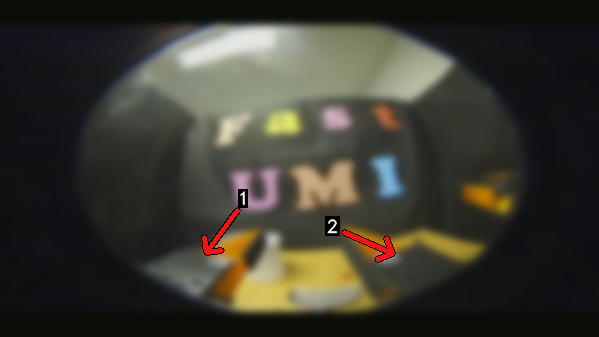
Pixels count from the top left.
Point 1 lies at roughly 6.6 centimetres from the camera.
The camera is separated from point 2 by 6.3 centimetres.
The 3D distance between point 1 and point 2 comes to 11.7 centimetres.
